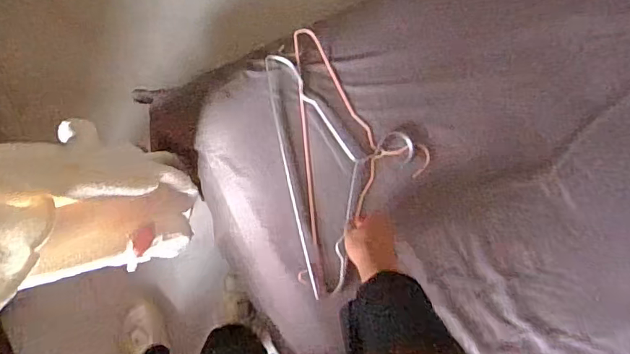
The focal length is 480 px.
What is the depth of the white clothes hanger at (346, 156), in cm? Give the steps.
Endpoints: (294, 50), (341, 290)
Actual size ~ 40.3 cm
Size in pixels = sqrt((341 - 294)**2 + (290 - 50)**2) = 245 px
Depth = focal length * actual size / size in pixels = 480 * 40.3 / 245 = 79.0 cm
